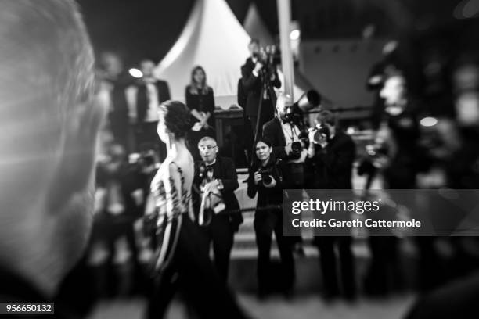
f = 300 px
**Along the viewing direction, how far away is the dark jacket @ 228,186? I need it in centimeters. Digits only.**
289.8

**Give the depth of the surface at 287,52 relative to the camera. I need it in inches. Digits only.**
111.1

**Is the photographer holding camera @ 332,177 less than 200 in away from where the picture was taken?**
Yes.

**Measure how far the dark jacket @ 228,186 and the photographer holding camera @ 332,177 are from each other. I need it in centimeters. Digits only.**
97.3

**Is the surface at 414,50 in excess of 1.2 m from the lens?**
Yes.

